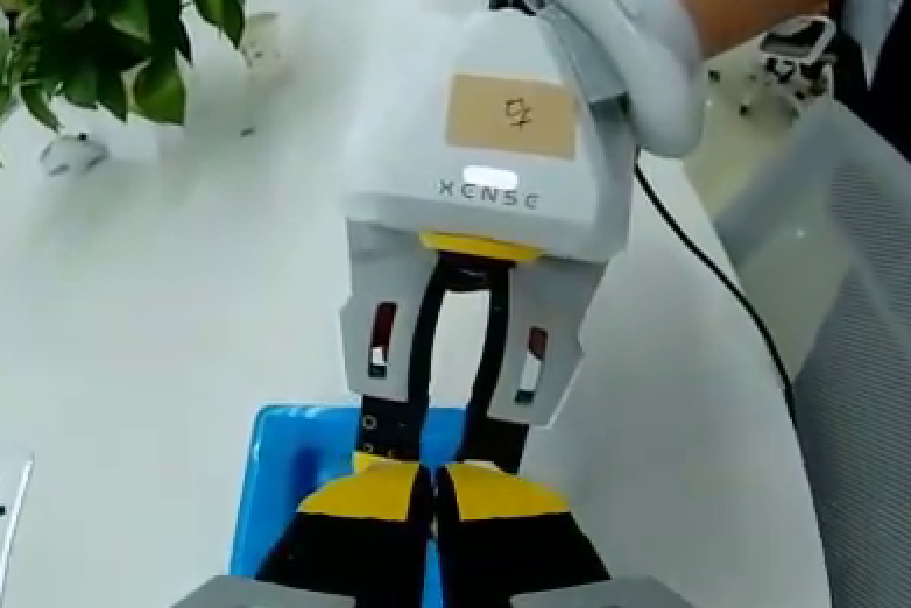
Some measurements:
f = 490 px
Query: To be at the tan sticker, must the potted plant go farther from the camera or closer to it?
Result: closer
Query: To reach the tan sticker, which way would the blue container near x=304, y=443 need to slide across the image, right or left?
Result: right
Query: Moving the potted plant toward the tan sticker: is that a move to the left or to the right in this view?
Result: right
Query: Considering only the image's vertical axis, to reach the potted plant, which way does the blue container near x=304, y=443 need to move?
Result: up
Query: Is the blue container near x=304, y=443 a place that the tan sticker reaches by moving closer to the camera or farther from the camera?
Result: farther
